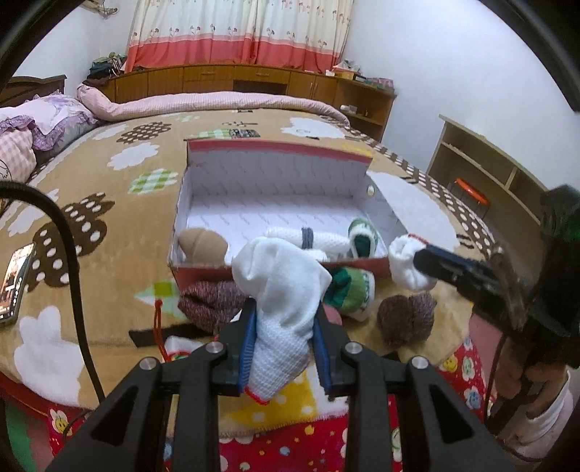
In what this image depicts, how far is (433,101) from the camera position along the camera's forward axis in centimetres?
118.5

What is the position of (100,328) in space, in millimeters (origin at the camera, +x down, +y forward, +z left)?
(86, 168, 193)

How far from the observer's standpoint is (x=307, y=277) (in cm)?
10.4

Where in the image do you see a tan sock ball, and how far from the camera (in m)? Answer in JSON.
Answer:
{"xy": [203, 245], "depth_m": 0.212}

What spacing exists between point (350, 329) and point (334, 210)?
19.2cm

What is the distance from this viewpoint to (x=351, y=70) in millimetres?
1694

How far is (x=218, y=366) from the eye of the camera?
0.233 ft

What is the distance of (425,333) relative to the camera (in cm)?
19.6

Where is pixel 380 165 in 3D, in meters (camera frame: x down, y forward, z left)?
(-0.250, 0.591, -0.303)

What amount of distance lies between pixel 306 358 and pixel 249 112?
1131 mm

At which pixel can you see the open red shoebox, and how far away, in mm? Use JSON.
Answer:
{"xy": [276, 149], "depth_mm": 281}

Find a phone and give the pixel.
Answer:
[16, 283]

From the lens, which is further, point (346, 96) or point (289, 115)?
point (346, 96)

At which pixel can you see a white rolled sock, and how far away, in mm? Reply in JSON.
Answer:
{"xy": [305, 234], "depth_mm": 259}

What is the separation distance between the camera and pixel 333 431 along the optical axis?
147 mm

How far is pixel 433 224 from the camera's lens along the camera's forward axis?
1.280ft

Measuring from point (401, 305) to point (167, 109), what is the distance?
1229mm

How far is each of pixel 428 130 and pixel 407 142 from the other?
0.28 meters

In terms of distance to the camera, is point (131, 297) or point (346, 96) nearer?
point (131, 297)

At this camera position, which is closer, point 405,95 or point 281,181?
point 281,181

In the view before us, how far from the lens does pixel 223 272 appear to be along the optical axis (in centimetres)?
19.2
